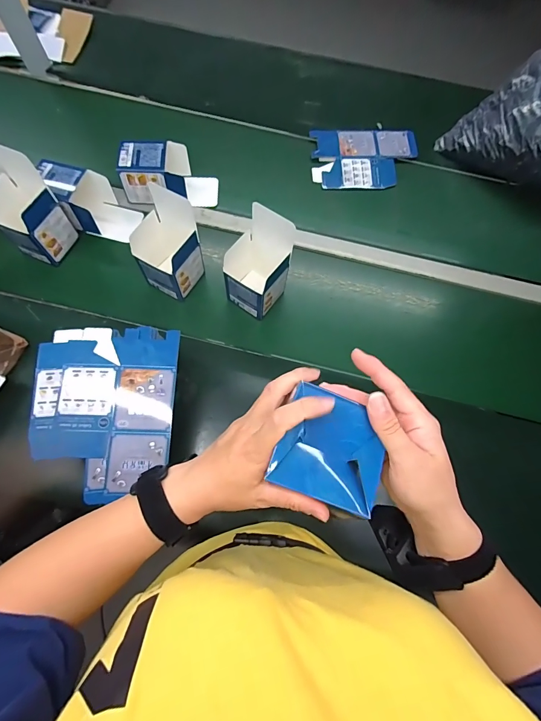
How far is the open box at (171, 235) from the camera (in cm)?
61.1
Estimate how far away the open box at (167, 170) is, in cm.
70.6
